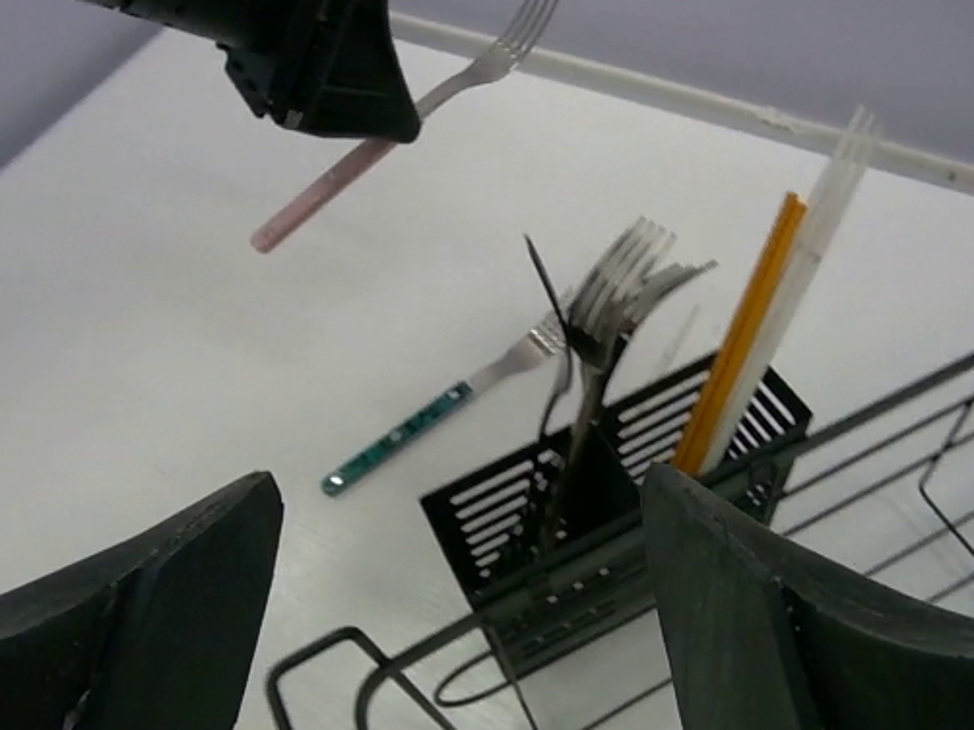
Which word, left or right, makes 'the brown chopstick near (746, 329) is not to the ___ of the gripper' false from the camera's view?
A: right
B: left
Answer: A: right
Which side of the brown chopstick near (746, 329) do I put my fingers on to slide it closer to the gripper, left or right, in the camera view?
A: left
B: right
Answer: B: right
